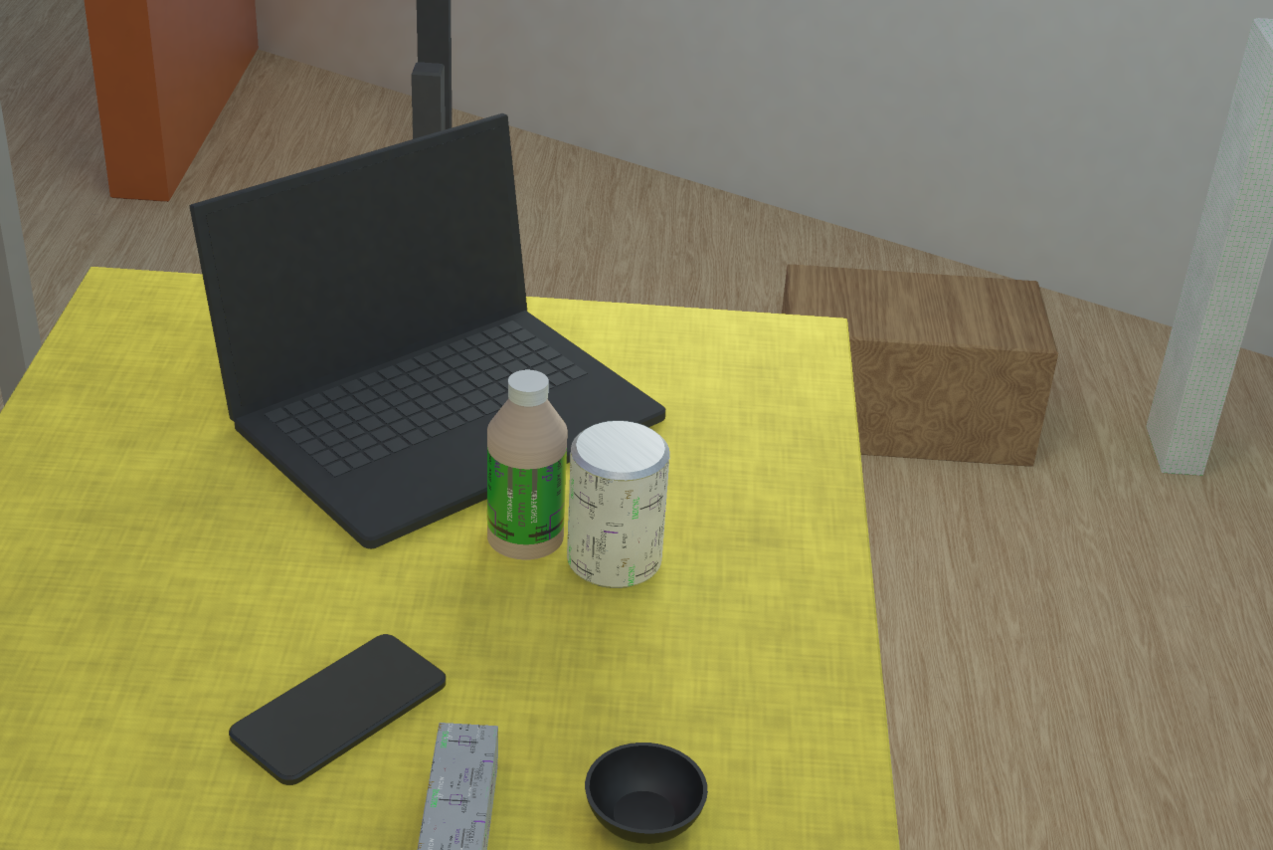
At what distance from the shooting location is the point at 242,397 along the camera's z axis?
147.4cm

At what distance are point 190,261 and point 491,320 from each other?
2037 millimetres

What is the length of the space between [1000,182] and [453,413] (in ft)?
7.425

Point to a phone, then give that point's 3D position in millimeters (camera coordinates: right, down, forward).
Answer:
(336,709), at (-207, 196, 1204)

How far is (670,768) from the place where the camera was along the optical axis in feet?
3.811

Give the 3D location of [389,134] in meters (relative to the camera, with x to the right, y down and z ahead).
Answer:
(-0.568, -0.666, 4.020)

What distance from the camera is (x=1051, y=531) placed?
2.911 m

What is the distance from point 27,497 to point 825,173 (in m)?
2.560

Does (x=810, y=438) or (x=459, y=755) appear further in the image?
(x=810, y=438)

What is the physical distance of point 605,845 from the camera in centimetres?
112.7

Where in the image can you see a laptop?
[388,327]

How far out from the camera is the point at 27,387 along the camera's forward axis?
1520mm

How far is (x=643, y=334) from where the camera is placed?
164.4 centimetres

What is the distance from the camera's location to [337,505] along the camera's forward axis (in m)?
1.386

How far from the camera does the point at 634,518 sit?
4.256ft

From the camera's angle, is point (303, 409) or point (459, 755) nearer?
point (459, 755)

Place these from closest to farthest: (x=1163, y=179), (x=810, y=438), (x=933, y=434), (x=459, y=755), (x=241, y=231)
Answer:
1. (x=459, y=755)
2. (x=241, y=231)
3. (x=810, y=438)
4. (x=933, y=434)
5. (x=1163, y=179)

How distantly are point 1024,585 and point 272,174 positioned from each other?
1.930 metres

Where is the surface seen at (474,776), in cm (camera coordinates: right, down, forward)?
(-10.3, 22.5, 111.7)
